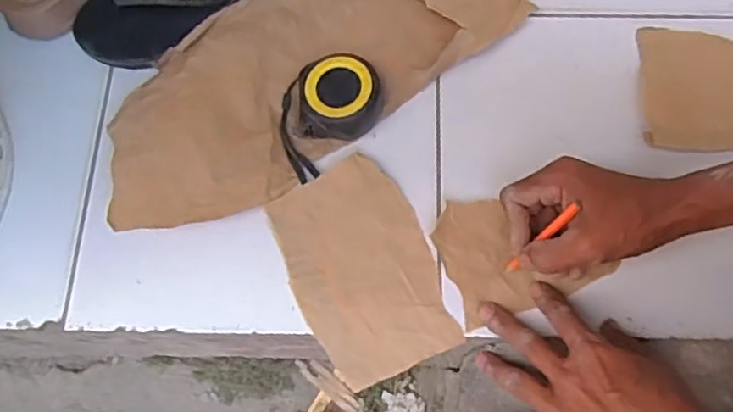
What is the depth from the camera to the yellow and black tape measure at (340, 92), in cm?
56.2
